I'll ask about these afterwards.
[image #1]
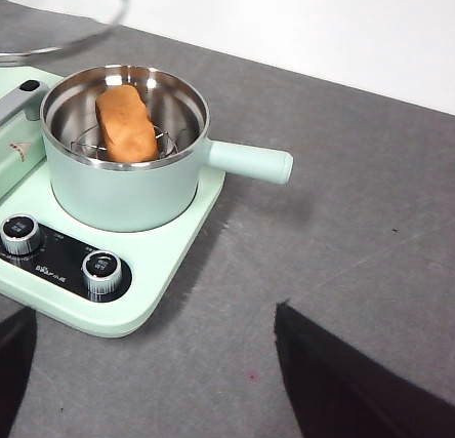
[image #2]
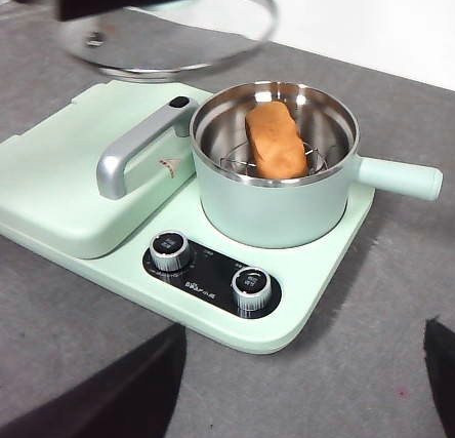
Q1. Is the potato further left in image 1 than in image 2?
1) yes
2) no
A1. 1

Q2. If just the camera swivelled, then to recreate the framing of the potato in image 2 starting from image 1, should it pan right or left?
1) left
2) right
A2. 1

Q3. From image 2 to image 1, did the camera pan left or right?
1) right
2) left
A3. 1

